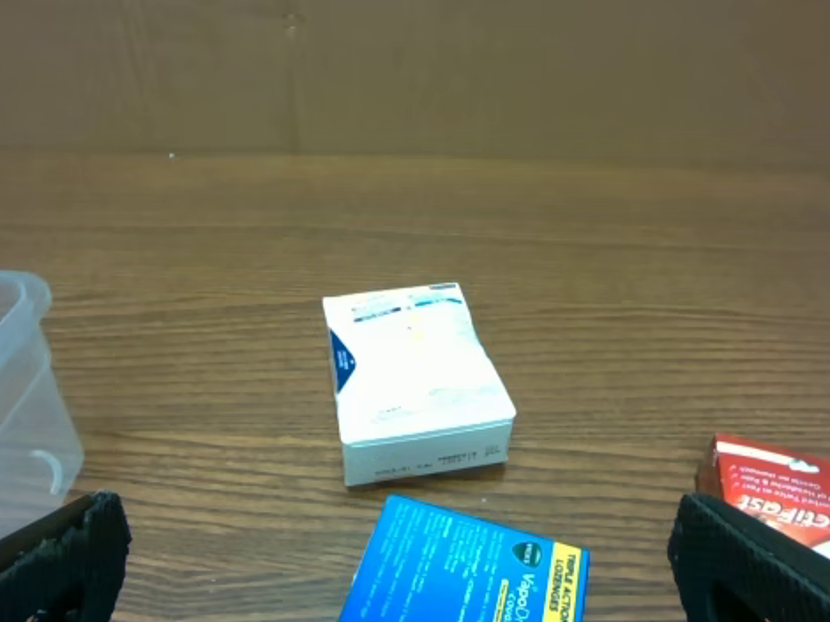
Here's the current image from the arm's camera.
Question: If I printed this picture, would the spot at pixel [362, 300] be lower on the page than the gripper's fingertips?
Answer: No.

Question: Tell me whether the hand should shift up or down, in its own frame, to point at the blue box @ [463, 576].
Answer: It's down in the gripper's frame.

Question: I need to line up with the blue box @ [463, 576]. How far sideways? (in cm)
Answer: Should be 2.6 centimeters to the right.

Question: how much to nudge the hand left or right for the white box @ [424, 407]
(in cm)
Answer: From here, 1.5 centimeters to the right.

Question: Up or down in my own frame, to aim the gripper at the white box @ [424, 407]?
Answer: Shift down.

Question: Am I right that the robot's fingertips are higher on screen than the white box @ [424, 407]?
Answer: No.

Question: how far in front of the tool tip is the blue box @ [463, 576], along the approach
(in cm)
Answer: Looks like 7.8 centimeters.

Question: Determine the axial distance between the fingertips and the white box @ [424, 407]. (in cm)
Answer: Looks like 14.9 centimeters.

